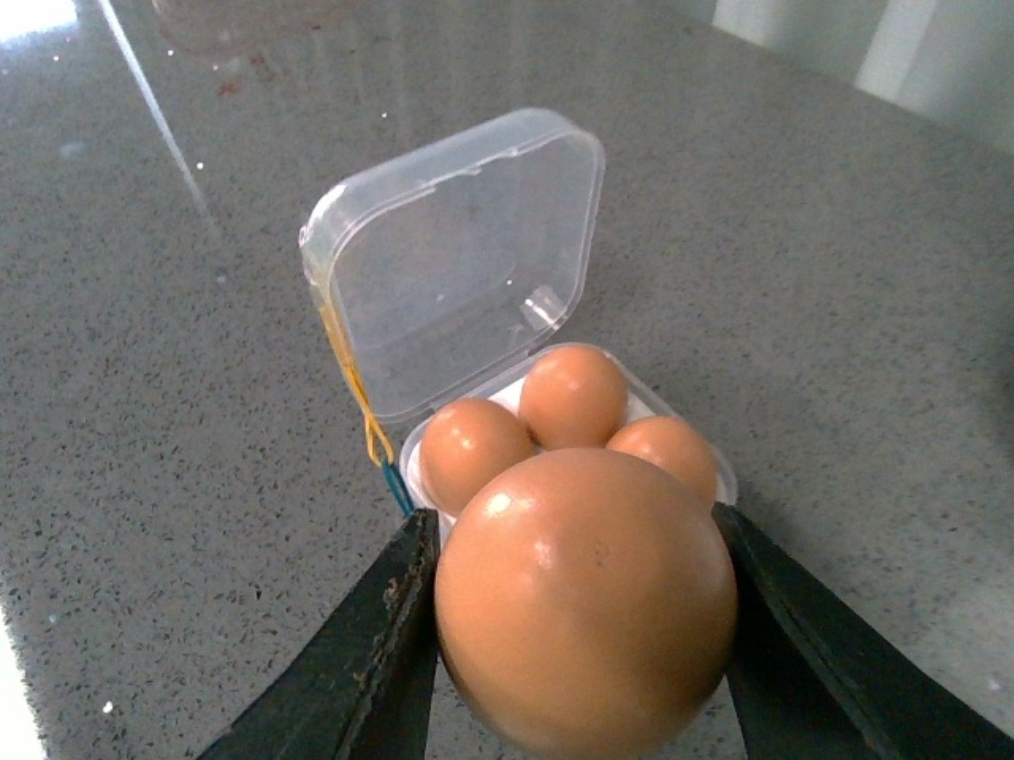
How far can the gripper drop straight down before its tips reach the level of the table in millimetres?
140
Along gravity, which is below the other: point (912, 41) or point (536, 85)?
point (536, 85)
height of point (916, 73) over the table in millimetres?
26
